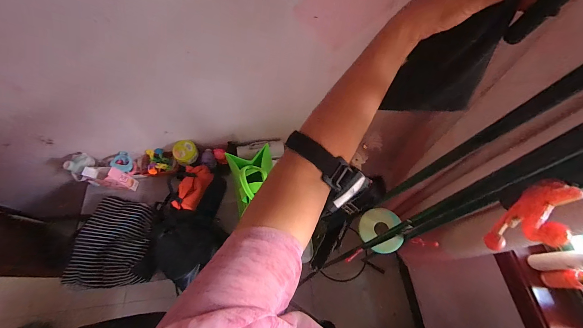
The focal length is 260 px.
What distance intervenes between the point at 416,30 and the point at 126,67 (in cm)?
115.5

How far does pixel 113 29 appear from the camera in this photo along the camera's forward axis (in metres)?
0.928

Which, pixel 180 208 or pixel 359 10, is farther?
pixel 180 208

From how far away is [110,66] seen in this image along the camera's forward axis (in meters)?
1.013

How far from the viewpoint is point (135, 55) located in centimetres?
105.5

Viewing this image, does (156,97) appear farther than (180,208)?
Yes

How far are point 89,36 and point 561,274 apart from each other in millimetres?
1663

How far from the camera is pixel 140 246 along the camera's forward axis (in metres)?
1.111

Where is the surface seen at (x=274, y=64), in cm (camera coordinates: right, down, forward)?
(-7.4, -42.8, 111.3)

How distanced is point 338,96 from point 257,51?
865 mm

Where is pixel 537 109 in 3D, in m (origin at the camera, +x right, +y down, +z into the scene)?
(0.248, -0.055, 0.259)

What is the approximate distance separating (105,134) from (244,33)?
807mm

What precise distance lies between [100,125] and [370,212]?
1.204m

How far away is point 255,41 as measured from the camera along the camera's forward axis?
100.2 cm

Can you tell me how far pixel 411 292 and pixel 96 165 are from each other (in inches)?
77.56

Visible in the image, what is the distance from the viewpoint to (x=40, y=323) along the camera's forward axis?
1.558 m

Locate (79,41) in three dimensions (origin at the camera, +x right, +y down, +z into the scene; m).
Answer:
(-0.718, -0.415, 0.869)

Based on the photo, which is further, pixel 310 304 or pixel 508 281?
pixel 310 304

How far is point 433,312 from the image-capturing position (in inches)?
57.79

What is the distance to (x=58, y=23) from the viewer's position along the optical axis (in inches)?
30.80

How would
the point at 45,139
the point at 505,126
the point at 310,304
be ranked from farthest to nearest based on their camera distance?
the point at 310,304 > the point at 45,139 > the point at 505,126

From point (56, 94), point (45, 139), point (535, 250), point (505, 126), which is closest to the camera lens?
point (505, 126)

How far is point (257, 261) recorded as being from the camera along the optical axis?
0.224m
